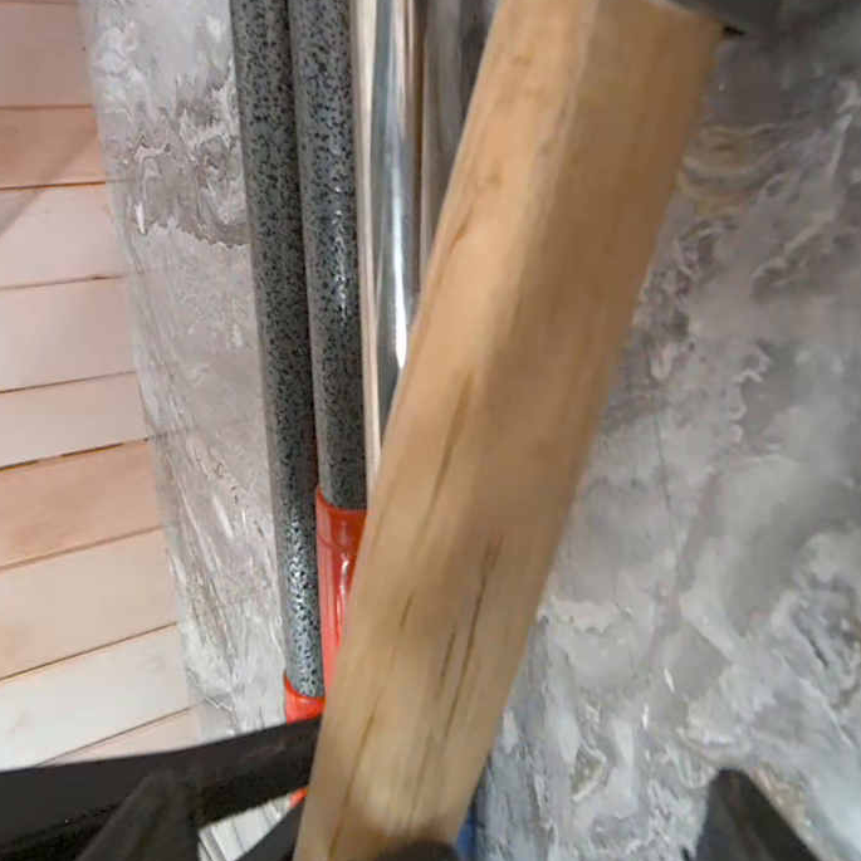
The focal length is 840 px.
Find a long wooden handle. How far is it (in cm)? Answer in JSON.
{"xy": [602, 58], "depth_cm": 8.8}
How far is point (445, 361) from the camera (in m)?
0.101
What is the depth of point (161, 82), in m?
0.409
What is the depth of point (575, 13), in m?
0.087
